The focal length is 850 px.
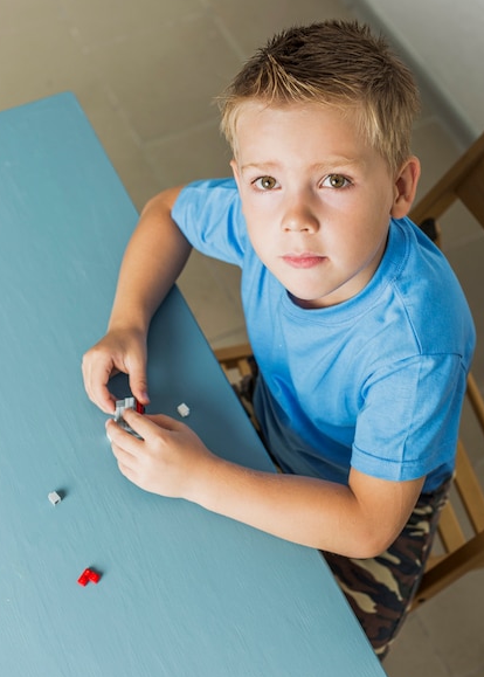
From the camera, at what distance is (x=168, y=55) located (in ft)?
8.30

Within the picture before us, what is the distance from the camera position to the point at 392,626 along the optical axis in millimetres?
1172

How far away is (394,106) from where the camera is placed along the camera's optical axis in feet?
2.97

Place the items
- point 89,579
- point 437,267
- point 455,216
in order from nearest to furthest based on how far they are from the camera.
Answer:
1. point 89,579
2. point 437,267
3. point 455,216

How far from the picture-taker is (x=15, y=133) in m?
1.18

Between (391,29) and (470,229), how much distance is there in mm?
735

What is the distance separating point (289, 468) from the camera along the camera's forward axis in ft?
4.08

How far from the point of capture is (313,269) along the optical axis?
0.91 metres

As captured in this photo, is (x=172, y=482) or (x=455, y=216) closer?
(x=172, y=482)

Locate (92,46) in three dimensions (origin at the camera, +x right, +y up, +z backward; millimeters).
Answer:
(-446, 875, -2539)

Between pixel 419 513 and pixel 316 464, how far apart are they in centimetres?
17

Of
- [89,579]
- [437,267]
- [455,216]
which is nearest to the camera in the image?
[89,579]

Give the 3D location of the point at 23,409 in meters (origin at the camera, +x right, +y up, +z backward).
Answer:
(-0.25, -0.08, -0.96)

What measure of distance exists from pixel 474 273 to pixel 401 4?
33.8 inches

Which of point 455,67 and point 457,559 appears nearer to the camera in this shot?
point 457,559

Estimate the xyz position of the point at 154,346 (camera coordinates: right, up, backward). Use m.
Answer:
(-0.11, -0.01, -1.04)

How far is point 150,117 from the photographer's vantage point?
94.8 inches

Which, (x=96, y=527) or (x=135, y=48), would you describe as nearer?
(x=96, y=527)

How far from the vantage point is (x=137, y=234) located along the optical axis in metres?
1.10

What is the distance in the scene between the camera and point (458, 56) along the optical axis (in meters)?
2.32

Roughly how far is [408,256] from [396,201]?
7 centimetres

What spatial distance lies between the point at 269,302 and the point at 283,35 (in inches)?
13.1

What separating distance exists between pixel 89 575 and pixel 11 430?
0.64ft
